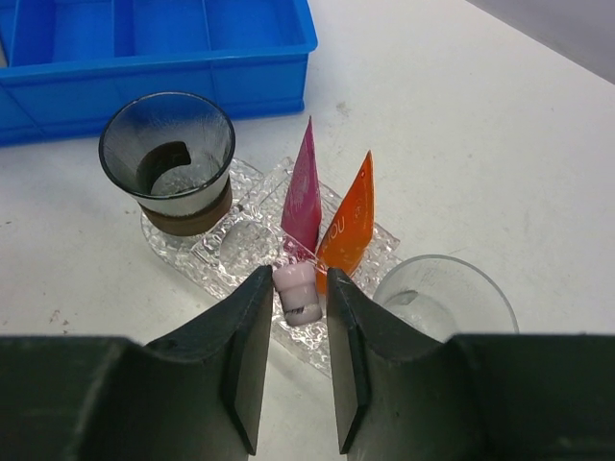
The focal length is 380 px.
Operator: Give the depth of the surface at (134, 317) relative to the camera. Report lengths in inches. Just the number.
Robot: 11.7
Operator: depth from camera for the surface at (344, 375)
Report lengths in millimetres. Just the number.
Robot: 84
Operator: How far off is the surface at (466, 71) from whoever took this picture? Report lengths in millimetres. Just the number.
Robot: 438
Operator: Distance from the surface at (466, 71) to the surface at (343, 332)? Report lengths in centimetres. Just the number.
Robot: 44.5
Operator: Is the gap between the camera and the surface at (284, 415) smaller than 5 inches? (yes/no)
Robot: no
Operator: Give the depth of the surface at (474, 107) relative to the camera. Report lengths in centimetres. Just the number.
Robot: 41.7
